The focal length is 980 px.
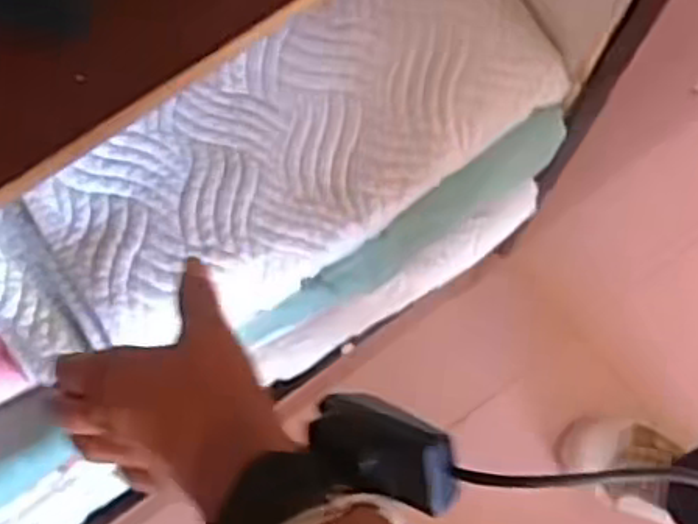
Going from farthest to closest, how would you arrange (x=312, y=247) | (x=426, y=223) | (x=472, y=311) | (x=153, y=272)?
(x=472, y=311) > (x=426, y=223) > (x=312, y=247) > (x=153, y=272)

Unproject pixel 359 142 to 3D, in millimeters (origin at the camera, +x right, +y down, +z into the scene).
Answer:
(7, -83, 695)

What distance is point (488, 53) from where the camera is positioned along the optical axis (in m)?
0.711

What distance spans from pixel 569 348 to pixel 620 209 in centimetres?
18.6

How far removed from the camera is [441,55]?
0.703m

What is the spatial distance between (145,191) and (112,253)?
0.172 ft

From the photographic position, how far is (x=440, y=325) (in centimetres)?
120.0

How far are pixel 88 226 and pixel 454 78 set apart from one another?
278 mm

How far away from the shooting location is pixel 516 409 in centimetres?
116.7

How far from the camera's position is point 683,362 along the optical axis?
118.2 centimetres

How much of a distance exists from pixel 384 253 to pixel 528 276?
523mm

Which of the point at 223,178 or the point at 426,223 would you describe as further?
the point at 426,223

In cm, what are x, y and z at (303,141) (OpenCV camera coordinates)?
(-3.3, -8.4, 68.9)

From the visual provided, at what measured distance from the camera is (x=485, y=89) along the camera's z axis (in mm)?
702

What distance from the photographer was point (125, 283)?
583 mm

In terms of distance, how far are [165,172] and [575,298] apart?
71.2 centimetres

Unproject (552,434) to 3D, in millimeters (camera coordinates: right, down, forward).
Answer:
(238, 203, 1157)

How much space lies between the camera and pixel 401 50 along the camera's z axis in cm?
70.1

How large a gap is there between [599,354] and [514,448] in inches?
6.24

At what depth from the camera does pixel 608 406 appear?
1.169m

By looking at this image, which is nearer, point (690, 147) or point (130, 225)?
point (130, 225)

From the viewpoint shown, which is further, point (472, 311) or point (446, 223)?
point (472, 311)

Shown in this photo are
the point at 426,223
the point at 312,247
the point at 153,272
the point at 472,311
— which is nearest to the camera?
the point at 153,272
